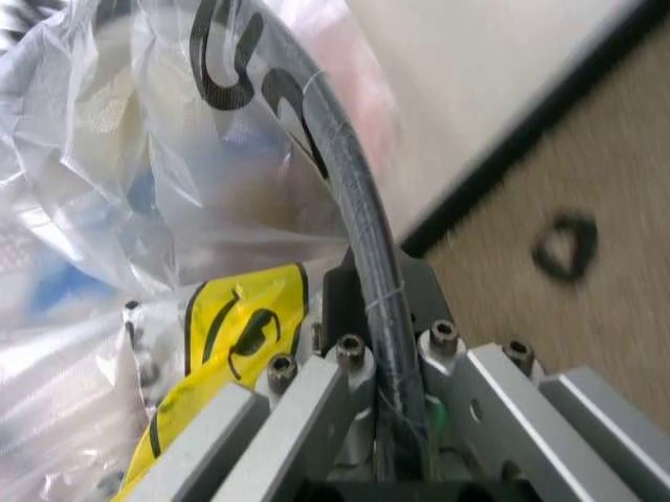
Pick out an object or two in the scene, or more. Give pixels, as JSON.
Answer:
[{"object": "plastic there", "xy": [226, 345]}]

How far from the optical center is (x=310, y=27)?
263mm

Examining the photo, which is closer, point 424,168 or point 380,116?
point 380,116

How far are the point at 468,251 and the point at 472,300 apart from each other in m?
0.054

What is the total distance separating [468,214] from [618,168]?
0.535 feet

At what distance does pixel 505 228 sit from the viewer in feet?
1.398

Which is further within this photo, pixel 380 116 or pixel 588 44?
pixel 588 44

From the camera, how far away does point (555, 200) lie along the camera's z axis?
0.394 metres

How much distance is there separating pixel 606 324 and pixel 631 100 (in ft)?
0.652

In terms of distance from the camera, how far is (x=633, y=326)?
1.005ft

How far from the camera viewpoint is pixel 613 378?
0.304 meters

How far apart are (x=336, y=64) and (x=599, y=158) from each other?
0.315 meters

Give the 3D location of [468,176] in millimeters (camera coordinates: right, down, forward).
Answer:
(181, -78, 451)

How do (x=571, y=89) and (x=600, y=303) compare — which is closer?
(x=600, y=303)

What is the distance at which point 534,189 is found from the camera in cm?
41.6

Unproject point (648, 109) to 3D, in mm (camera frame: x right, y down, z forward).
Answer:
(338, -116, 359)

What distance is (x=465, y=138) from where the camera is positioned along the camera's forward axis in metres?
0.423

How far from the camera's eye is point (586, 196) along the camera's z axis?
0.371 m
